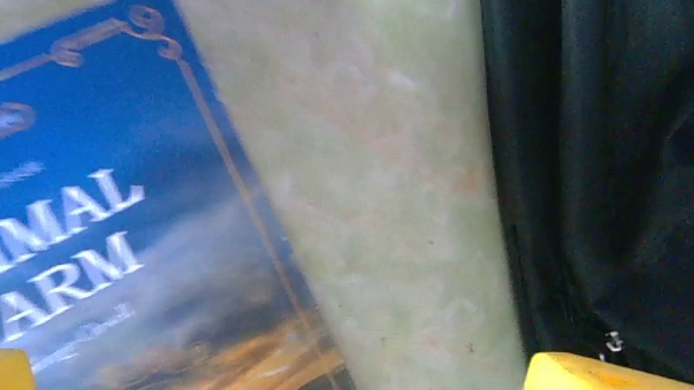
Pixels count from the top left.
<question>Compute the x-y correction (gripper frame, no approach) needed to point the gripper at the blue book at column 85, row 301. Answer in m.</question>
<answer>Move 0.058 metres left and 0.037 metres down.</answer>
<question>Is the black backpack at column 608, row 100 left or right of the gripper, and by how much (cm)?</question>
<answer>About 12.9 centimetres right, I think.</answer>
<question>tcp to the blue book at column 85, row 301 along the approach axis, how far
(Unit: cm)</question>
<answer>Close to 5.1 centimetres.</answer>
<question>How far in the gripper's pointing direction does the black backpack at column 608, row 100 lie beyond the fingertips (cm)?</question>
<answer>Something like 12.9 centimetres.</answer>
